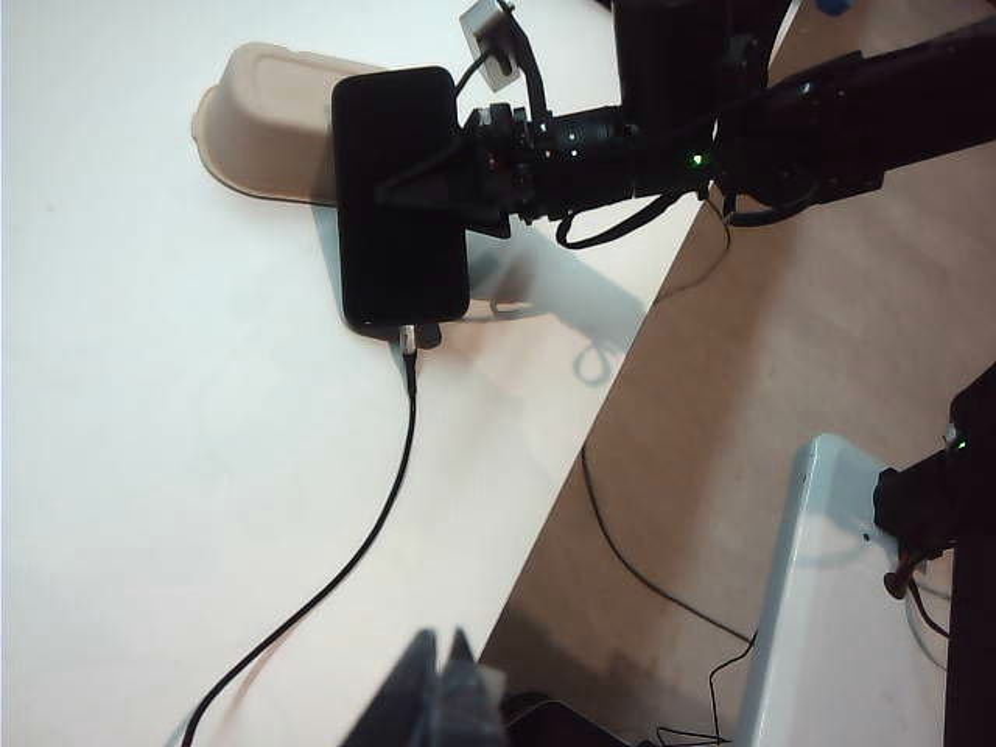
**Question:** How much do the fingers need to go left or right to get in line with the black phone at 402,257?
**Answer:** left: 6.3 centimeters

**Question:** How far in the gripper's pointing direction does the black phone at 402,257 lie beyond the fingertips?
**Answer:** 36.2 centimeters

